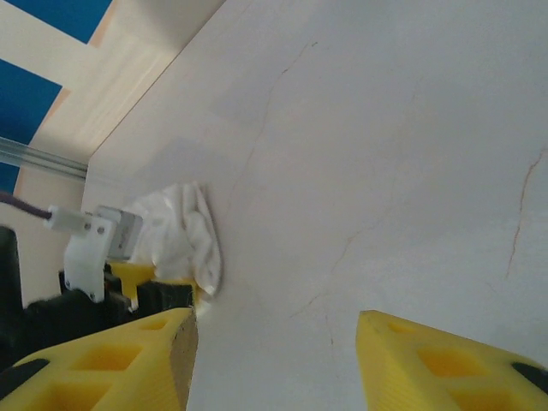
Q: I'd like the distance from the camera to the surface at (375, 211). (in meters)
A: Around 0.246 m
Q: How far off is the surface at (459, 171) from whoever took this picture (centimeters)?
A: Around 21.1 cm
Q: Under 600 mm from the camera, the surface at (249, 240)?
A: Yep
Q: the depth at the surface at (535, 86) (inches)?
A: Around 7.6 in
